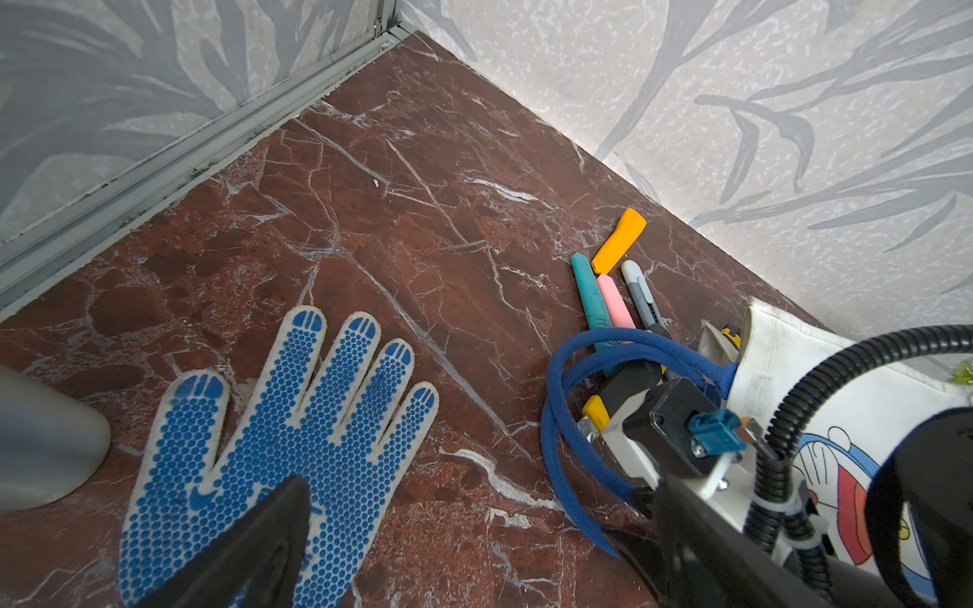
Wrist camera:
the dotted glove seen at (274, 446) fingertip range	175 millimetres
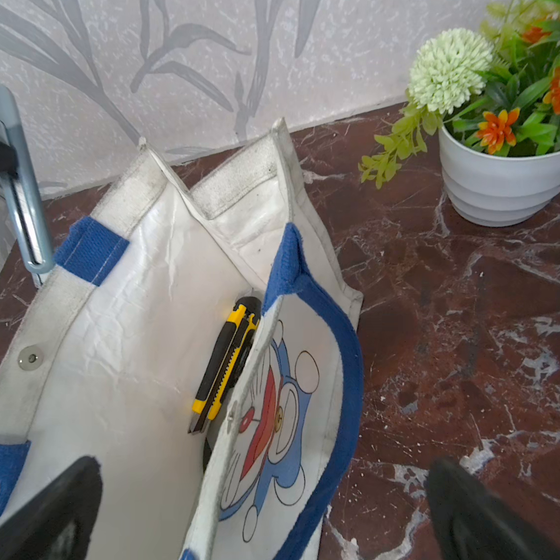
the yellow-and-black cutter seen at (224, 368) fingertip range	285 millimetres
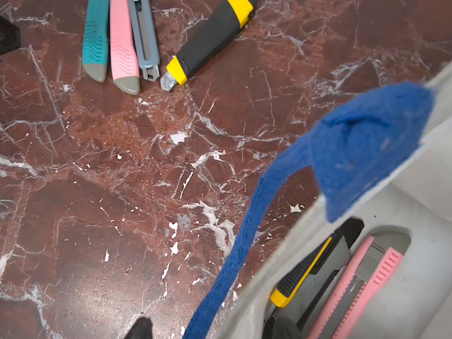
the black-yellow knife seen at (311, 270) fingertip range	197 millimetres
